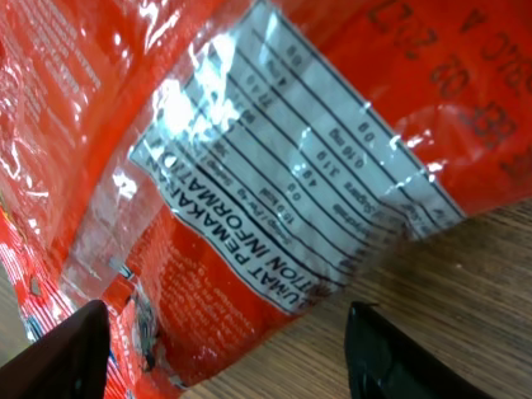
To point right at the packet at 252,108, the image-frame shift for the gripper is up.
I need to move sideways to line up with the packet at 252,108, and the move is 4 mm right.
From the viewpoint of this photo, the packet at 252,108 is 58 mm away.
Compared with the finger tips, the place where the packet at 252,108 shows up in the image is higher.
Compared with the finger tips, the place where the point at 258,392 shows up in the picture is lower.
